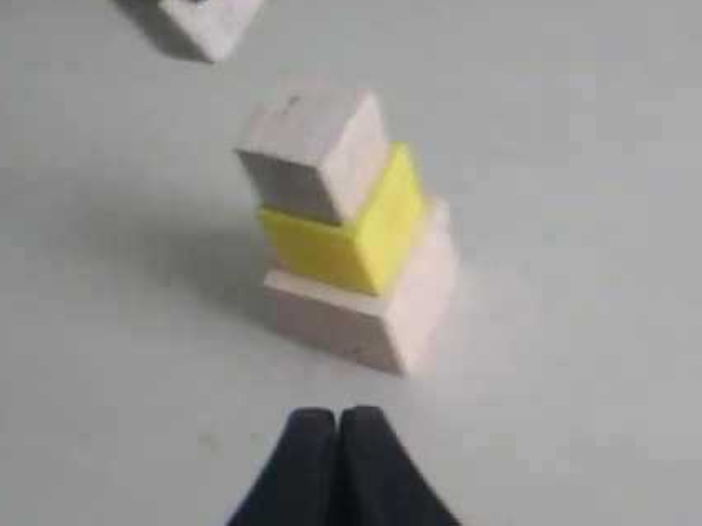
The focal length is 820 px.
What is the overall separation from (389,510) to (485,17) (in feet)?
2.005

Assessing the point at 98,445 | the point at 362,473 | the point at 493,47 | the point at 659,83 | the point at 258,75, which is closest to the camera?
the point at 362,473

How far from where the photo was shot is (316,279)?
1.497 feet

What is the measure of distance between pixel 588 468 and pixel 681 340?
9.3 centimetres

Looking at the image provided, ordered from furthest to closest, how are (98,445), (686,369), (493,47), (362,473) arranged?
(493,47) > (98,445) > (686,369) > (362,473)

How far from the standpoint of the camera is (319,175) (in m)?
0.363

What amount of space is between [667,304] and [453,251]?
0.127m

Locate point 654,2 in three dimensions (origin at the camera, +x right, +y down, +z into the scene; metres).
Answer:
(0.225, -0.194, 0.613)

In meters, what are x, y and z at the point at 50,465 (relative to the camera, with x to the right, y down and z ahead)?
(-0.194, 0.131, 0.530)

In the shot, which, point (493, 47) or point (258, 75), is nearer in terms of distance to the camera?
point (493, 47)

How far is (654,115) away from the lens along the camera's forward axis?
0.560m

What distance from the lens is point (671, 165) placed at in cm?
53.7

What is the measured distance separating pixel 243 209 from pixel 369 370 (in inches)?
6.65

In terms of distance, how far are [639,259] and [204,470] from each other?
29.5 centimetres

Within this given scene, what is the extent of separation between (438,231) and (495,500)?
5.98 inches

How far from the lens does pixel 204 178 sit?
0.632 m

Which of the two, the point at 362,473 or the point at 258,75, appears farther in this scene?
the point at 258,75

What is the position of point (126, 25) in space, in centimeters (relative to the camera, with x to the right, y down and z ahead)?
(-21.1, -22.3, 76.0)

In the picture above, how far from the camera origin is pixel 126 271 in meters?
0.602

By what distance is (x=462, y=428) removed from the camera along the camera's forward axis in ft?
1.568

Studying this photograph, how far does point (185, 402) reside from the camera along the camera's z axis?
53.1 centimetres

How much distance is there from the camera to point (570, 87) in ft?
1.937

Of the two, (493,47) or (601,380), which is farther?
(493,47)
